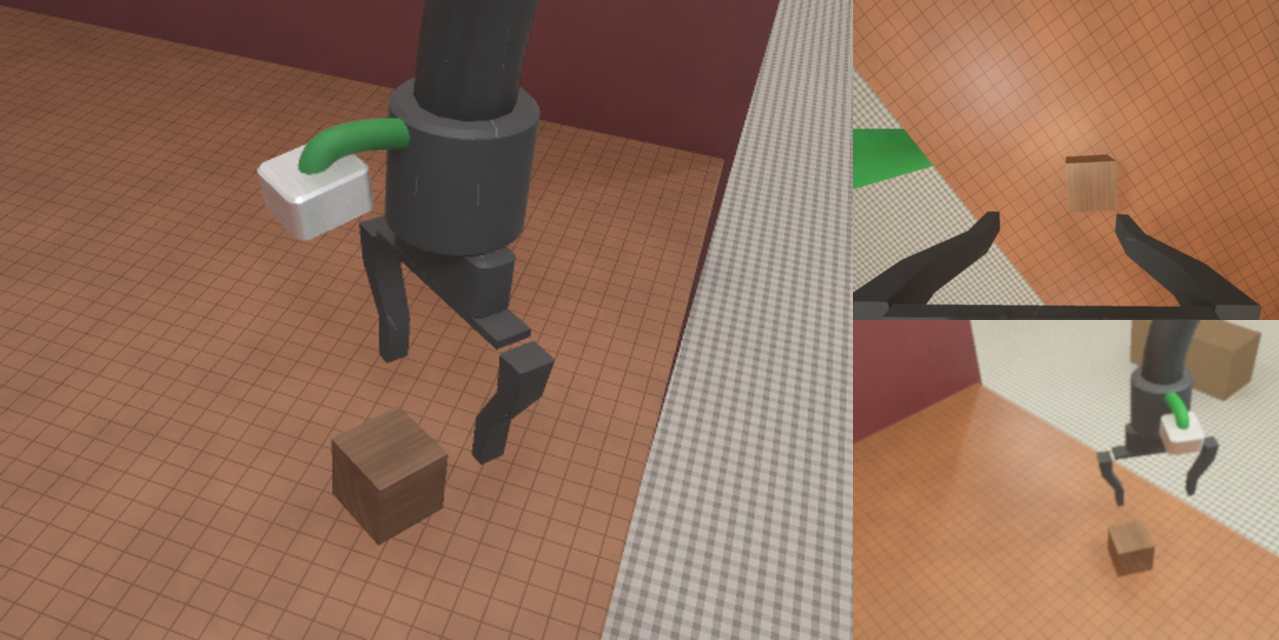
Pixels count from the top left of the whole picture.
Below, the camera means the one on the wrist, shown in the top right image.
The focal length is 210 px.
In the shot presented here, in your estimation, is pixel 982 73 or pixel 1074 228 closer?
pixel 982 73

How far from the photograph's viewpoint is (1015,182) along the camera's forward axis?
0.272m

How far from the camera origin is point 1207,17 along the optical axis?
24.2cm

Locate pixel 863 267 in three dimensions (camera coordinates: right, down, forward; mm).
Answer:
(-1121, 597, 1146)

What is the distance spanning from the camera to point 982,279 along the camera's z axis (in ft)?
3.800

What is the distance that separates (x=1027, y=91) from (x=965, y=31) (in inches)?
3.87

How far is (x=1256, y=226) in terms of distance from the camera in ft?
0.925

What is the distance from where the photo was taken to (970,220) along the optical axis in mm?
1105

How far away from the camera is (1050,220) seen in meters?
0.280

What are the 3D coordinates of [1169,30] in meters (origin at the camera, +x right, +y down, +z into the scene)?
(0.122, -0.153, 0.244)

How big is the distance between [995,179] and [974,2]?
210 millimetres

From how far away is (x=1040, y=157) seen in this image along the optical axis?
267mm

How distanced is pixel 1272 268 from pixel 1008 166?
39.5 centimetres

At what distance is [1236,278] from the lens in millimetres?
294

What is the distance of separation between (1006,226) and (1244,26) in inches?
15.13

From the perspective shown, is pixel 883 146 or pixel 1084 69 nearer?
pixel 1084 69

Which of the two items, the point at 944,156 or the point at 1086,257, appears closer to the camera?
the point at 944,156
